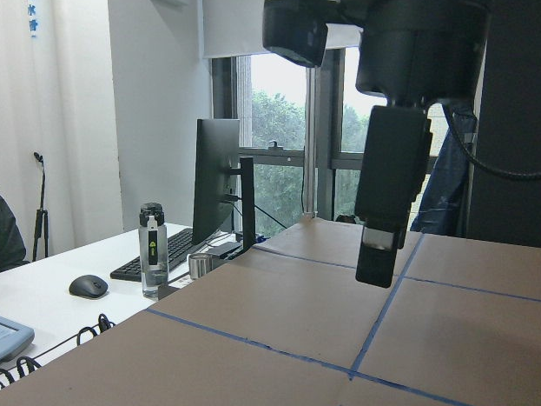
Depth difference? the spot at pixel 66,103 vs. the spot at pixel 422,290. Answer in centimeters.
154.0 centimetres
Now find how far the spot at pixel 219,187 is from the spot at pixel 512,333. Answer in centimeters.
79.1 centimetres
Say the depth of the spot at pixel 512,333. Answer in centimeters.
67.8 centimetres
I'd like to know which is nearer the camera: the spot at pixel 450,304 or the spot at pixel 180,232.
The spot at pixel 450,304
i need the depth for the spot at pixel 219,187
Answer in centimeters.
117.0 centimetres
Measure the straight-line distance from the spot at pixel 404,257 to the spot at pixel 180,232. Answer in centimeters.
86.1 centimetres
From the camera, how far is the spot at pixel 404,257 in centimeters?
105.1 centimetres
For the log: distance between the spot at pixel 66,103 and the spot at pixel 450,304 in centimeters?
236.4 centimetres
